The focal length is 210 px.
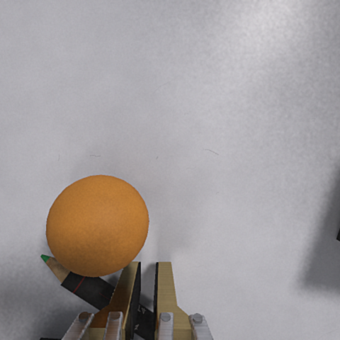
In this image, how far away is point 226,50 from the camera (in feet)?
0.452

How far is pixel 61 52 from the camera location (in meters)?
0.135

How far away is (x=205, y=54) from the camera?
138mm

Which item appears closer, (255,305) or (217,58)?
(217,58)

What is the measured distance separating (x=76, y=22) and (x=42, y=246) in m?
0.157

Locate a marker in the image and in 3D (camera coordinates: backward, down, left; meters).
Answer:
[97,294], at (-0.143, 0.086, 0.050)

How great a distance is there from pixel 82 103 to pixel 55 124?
2.4 cm

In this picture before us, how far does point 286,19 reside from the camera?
0.136 metres

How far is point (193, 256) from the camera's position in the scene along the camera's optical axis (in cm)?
15.8

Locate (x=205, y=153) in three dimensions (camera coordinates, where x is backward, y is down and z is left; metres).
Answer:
(-0.147, -0.012, -0.024)

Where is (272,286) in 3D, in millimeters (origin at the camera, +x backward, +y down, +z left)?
(-163, 89, -78)

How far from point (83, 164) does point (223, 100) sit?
0.348ft

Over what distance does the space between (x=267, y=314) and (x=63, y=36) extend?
248 millimetres

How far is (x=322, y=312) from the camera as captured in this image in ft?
0.547

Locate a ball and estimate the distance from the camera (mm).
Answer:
(97,225), 96 mm

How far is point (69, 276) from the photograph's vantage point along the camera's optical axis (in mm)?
141

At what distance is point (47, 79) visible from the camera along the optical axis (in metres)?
0.137
